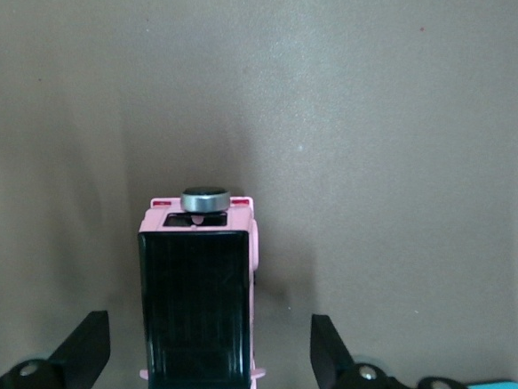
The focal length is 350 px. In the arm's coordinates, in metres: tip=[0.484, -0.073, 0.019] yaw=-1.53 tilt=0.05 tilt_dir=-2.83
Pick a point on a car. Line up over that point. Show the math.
Car: at (197, 312)
Going straight down, the gripper lands at: (213, 322)
Error right in the picture ≈ -0.005 m
Error up in the picture ≈ 0.020 m
Picture right, in the arm's axes = (cos(yaw), sin(yaw)) = (cos(-1.53), sin(-1.53)) = (0.041, -0.999)
Picture up, in the arm's axes = (-sin(yaw), cos(yaw)) = (0.999, 0.041)
Move = error right × picture right + error up × picture up = -0.005 × (0.041, -0.999) + 0.020 × (0.999, 0.041) = (0.020, 0.006) m
Goal = tip + move = (0.484, -0.073) + (0.020, 0.006) = (0.504, -0.067) m
Length of the move = √(0.020² + 0.006²) = 0.021 m
Lined up before moving (within 0.02 m)? 0.021 ≥ 0.02, so no
